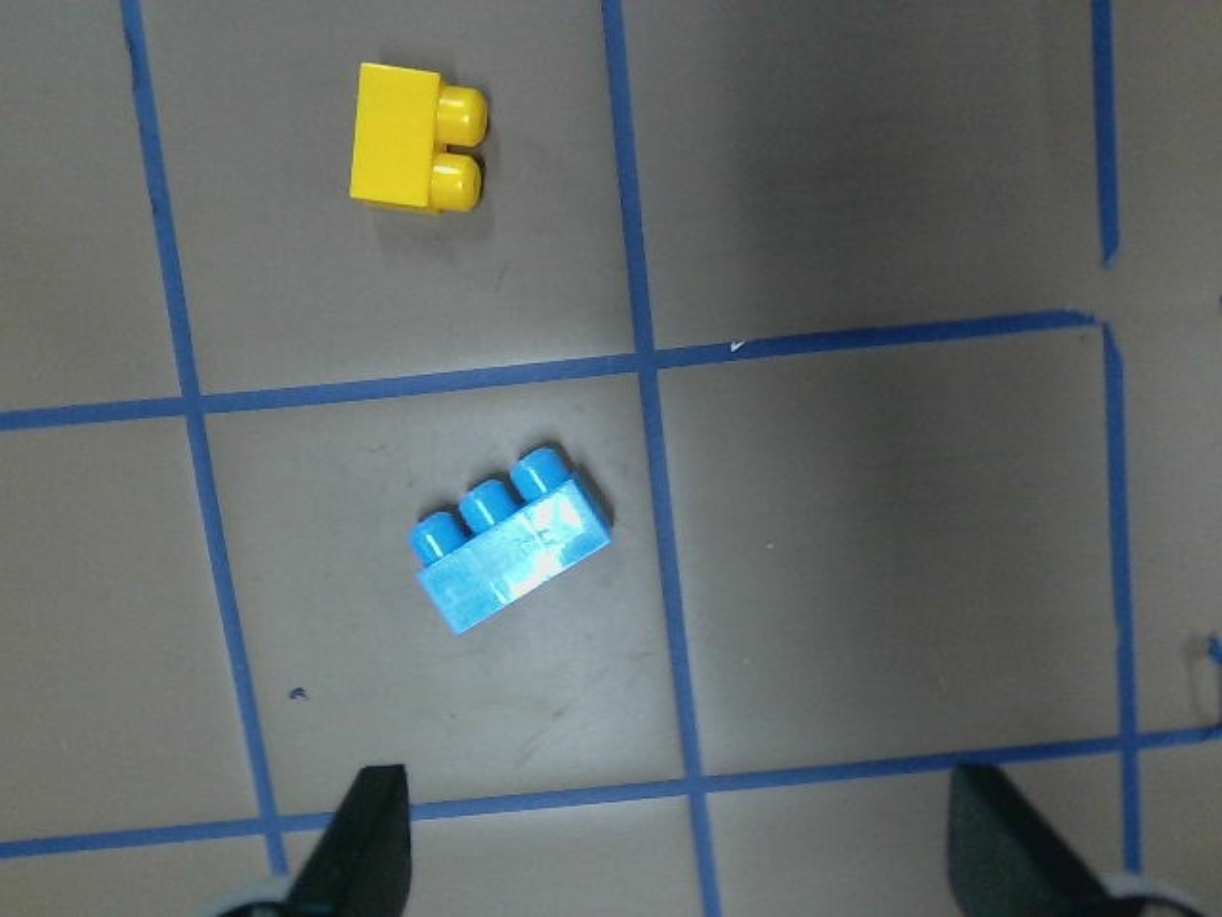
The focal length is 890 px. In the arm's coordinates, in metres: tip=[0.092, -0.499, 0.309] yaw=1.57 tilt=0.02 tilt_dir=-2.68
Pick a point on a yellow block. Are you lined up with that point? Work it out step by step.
Yellow block: pixel (409, 115)
Where the gripper would land: (650, 515)
Gap right in the picture ≈ -0.110 m
Gap up in the picture ≈ 0.199 m
Picture right, in the arm's axes = (cos(yaw), sin(yaw)) = (cos(1.57), sin(1.57)) = (0.001, 1.000)
Picture up, in the arm's axes = (-sin(yaw), cos(yaw)) = (-1.000, 0.001)
Move = gap right * picture right + gap up * picture up = -0.110 * (0.001, 1.000) + 0.199 * (-1.000, 0.001) = (-0.199, -0.110) m
New position = tip + move = (0.092, -0.499) + (-0.199, -0.110) = (-0.107, -0.609) m
Distance to move = sqrt((-0.199)^2 + (-0.110)^2) = 0.227 m
Lined up (within 0.02 m)? 0.227 >= 0.02, so no
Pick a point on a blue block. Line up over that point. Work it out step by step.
Blue block: pixel (524, 535)
Where the gripper would land: (650, 515)
Gap right in the picture ≈ -0.064 m
Gap up in the picture ≈ -0.004 m
Picture right, in the arm's axes = (cos(yaw), sin(yaw)) = (cos(1.57), sin(1.57)) = (0.001, 1.000)
Picture up, in the arm's axes = (-sin(yaw), cos(yaw)) = (-1.000, 0.001)
Move = gap right * picture right + gap up * picture up = -0.064 * (0.001, 1.000) + (-0.004) * (-1.000, 0.001) = (0.004, -0.064) m
New position = tip + move = (0.092, -0.499) + (0.004, -0.064) = (0.096, -0.563) m
Distance to move = sqrt(0.004^2 + (-0.064)^2) = 0.064 m
Already lined up (within 0.02 m)? 0.064 >= 0.02, so no
